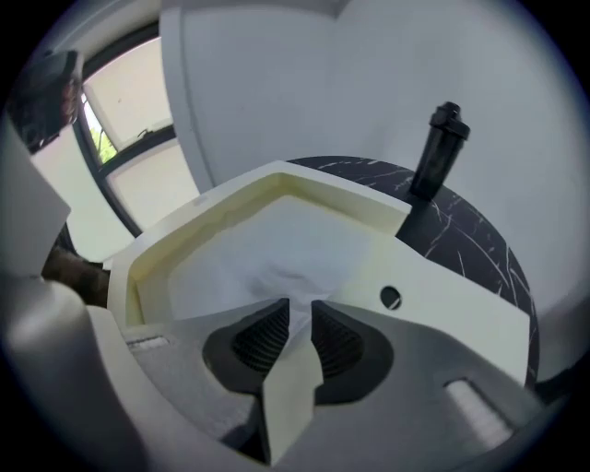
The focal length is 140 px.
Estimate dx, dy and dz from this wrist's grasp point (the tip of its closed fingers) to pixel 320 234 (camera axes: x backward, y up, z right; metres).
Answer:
(-0.081, 0.050, 0.038)

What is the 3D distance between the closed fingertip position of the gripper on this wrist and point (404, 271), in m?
0.14

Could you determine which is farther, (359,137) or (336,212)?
(359,137)

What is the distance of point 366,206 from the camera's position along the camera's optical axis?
165 millimetres

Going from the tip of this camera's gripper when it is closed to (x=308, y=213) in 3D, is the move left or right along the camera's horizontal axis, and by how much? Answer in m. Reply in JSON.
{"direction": "right", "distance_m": 0.024}

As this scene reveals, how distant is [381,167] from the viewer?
0.40m

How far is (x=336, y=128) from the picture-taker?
2.947ft

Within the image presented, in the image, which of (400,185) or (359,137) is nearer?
(400,185)

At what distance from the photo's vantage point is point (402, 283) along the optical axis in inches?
5.33

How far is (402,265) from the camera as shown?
0.491ft

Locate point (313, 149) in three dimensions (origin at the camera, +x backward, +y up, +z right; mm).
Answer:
(-1014, 658, 131)

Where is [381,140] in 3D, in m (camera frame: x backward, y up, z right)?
(-0.636, 0.520, 0.474)

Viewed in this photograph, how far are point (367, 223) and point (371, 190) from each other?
4.7cm

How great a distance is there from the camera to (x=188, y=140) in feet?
2.04

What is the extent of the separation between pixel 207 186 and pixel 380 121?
1.17 meters

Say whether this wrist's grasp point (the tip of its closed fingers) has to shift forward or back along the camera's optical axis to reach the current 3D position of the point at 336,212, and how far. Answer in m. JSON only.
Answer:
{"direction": "forward", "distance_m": 0.101}

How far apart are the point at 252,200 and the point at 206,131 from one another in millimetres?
871

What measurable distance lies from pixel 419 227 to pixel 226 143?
1056mm

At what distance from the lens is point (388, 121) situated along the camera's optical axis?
0.54 m

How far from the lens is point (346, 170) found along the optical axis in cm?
36.9

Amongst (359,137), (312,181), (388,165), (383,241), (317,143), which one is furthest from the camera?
(317,143)

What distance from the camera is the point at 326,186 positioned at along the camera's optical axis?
186 mm

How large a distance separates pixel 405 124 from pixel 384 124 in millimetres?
126

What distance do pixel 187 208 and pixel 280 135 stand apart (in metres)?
0.94

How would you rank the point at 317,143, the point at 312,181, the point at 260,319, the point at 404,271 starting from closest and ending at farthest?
the point at 260,319, the point at 404,271, the point at 312,181, the point at 317,143

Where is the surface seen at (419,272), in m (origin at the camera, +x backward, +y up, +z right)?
(-0.140, -0.051, 0.156)
